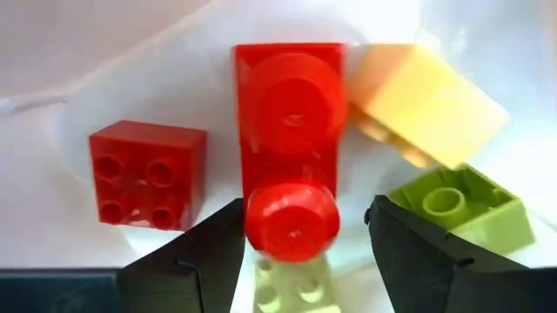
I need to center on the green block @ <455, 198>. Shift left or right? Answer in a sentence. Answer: To center on the green block @ <455, 198>, the arm must translate right.
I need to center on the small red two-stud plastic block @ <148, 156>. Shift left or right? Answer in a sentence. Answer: To center on the small red two-stud plastic block @ <148, 156>, the arm must translate left.
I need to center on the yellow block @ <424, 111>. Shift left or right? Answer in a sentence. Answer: To center on the yellow block @ <424, 111>, the arm must translate right.
